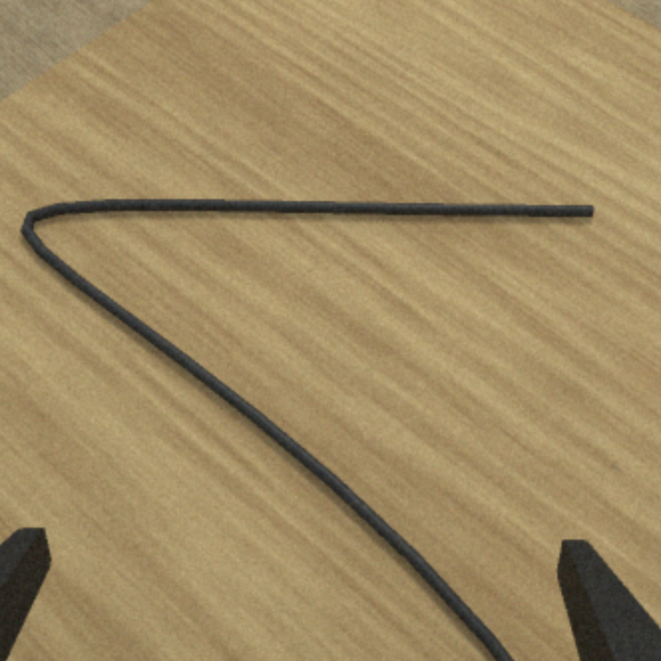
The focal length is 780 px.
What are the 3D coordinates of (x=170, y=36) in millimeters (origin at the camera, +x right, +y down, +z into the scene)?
(-60, -109, 306)

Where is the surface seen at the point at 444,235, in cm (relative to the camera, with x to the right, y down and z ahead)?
(3.8, -3.1, 25.9)

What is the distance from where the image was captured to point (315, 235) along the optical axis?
0.849 ft

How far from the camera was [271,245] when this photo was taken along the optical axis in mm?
257

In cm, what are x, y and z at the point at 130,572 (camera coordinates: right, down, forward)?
(-5.3, 6.4, 20.3)

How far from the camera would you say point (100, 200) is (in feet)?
0.86

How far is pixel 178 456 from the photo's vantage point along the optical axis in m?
0.22

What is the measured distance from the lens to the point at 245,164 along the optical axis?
27.4cm

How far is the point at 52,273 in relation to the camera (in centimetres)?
25.1

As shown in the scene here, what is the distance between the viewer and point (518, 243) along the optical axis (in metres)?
0.26

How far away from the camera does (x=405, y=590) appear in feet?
0.66

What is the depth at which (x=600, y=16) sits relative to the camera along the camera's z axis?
313 mm

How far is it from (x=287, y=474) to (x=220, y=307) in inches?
2.35
